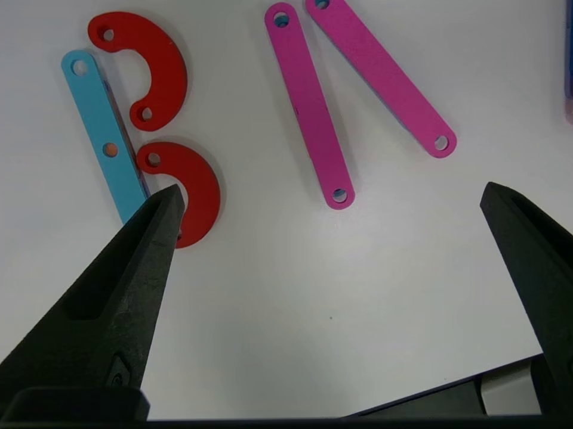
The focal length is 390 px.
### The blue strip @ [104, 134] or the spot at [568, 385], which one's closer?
The spot at [568, 385], by the look of it.

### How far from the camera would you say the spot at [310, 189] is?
Roughly 25.7 centimeters.

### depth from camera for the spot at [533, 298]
The depth is 9.2 centimeters.

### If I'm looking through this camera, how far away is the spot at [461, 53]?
About 23.4 centimeters.

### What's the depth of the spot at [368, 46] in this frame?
It's roughly 22.7 centimeters from the lens.

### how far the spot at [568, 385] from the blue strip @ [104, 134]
I'd say 25.3 centimeters.

